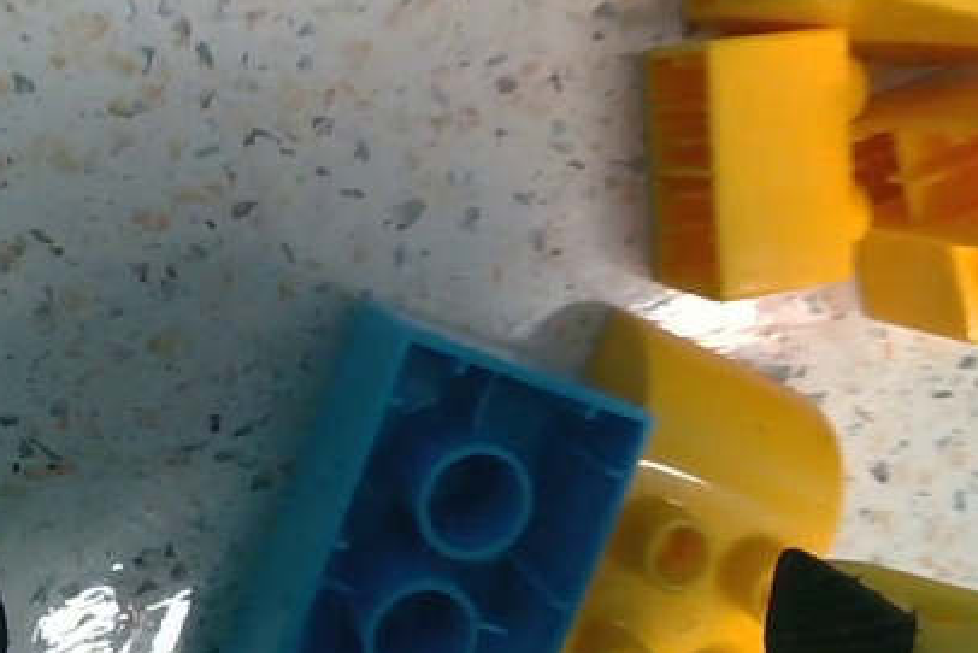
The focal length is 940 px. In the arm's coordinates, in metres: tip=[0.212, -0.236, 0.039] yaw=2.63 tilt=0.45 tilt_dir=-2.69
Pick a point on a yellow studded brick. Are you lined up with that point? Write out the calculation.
Yellow studded brick: pixel (687, 577)
Spot straight below the gripper: (357, 555)
Error right in the image ≈ 0.040 m
Error up in the image ≈ -0.005 m
Image right, in the arm's axes = (cos(yaw), sin(yaw)) = (cos(2.63), sin(2.63)) = (-0.872, 0.490)
Image up, in the arm's axes = (-sin(yaw), cos(yaw)) = (-0.490, -0.872)
Move = error right · image right + error up · image up = 0.040 · (-0.872, 0.490) + (-0.005) · (-0.490, -0.872) = (-0.032, 0.024) m
Target = tip + move = (0.212, -0.236) + (-0.032, 0.024) = (0.180, -0.212) m
Distance to move = √((-0.032)² + 0.024²) = 0.040 m
Lined up (within 0.02 m)? 0.040 ≥ 0.02, so no
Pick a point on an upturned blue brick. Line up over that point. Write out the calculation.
Upturned blue brick: pixel (422, 613)
Spot straight below the gripper: (357, 555)
Error right in the image ≈ 0.008 m
Error up in the image ≈ -0.008 m
Image right, in the arm's axes = (cos(yaw), sin(yaw)) = (cos(2.63), sin(2.63)) = (-0.872, 0.490)
Image up, in the arm's axes = (-sin(yaw), cos(yaw)) = (-0.490, -0.872)
Move = error right · image right + error up · image up = 0.008 · (-0.872, 0.490) + (-0.008) · (-0.490, -0.872) = (-0.003, 0.011) m
Target = tip + move = (0.212, -0.236) + (-0.003, 0.011) = (0.209, -0.225) m
Distance to move = √((-0.003)² + 0.011²) = 0.011 m
Already lined up (within 0.02 m)? 0.011 < 0.02, so yes
